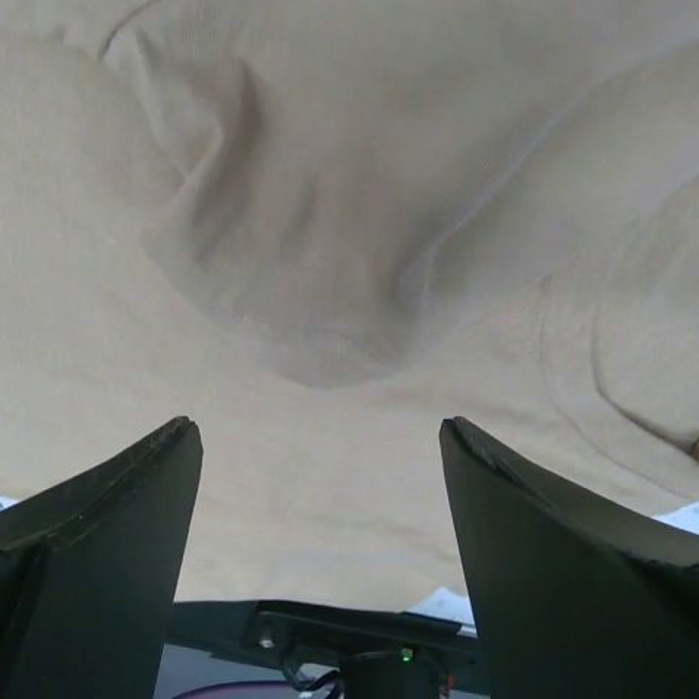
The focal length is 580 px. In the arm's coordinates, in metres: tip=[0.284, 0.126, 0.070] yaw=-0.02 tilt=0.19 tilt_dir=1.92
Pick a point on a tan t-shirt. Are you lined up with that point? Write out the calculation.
Tan t-shirt: pixel (327, 226)
Where the gripper would land: (332, 291)
Gap right in the image ≈ -0.002 m
Gap up in the image ≈ 0.024 m
Image right, in the arm's axes = (cos(yaw), sin(yaw)) = (cos(-0.02), sin(-0.02)) = (1.000, -0.020)
Image up, in the arm's axes = (-sin(yaw), cos(yaw)) = (0.020, 1.000)
Move = gap right · image right + gap up · image up = -0.002 · (1.000, -0.020) + 0.024 · (0.020, 1.000) = (-0.002, 0.024) m
New position = tip + move = (0.284, 0.126) + (-0.002, 0.024) = (0.282, 0.150) m
Distance to move = √((-0.002)² + 0.024²) = 0.024 m
Lined up (within 0.02 m)? 0.024 ≥ 0.02, so no
